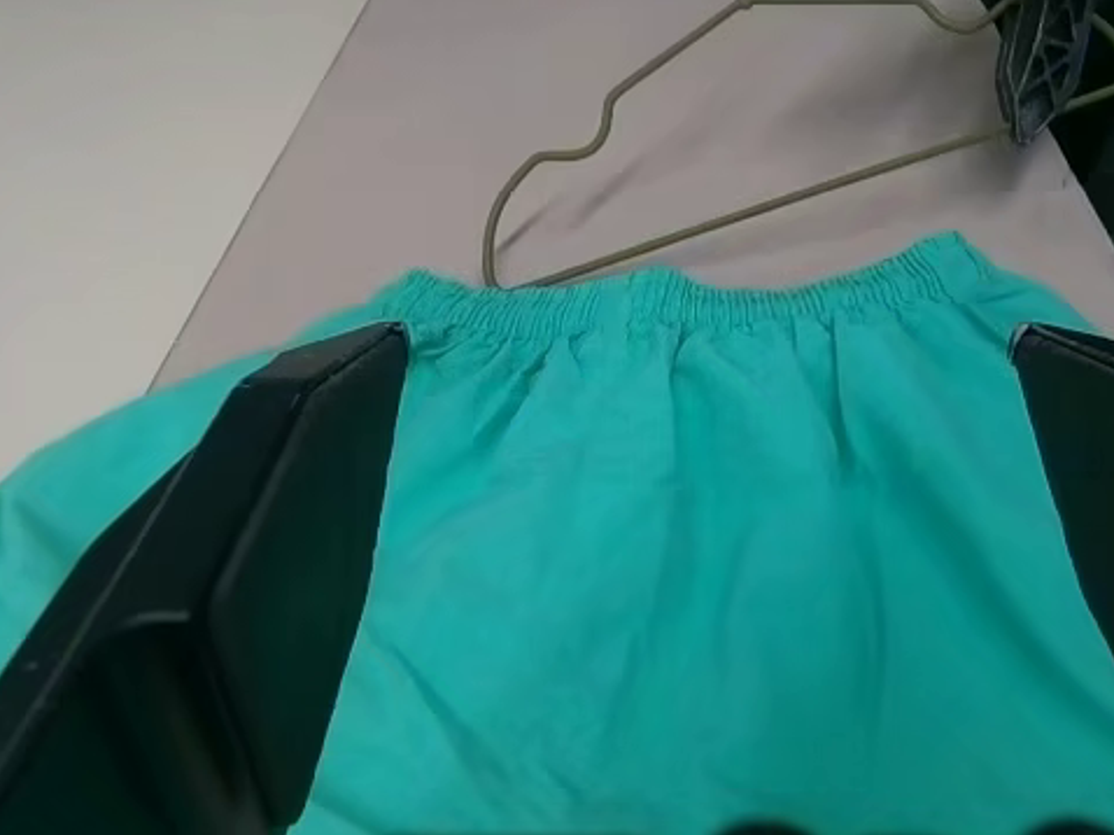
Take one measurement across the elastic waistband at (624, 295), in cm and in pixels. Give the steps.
True size ~ 22.0 cm
Edge pixels: (381, 314), (997, 268)
Size in pixels = sqrt((997 - 381)**2 + (314 - 268)**2) = 618 px
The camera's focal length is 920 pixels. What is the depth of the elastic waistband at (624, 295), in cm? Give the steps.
Depth = focal length * true size / size in pixels = 920 * 22.0 / 618 = 32.8 cm
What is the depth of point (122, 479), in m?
0.300
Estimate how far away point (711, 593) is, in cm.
25.1
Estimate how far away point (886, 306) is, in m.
0.309
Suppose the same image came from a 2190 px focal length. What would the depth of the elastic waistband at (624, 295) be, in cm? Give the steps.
Depth = focal length * true size / size in pixels = 2190 * 22.0 / 618 = 78.0 cm
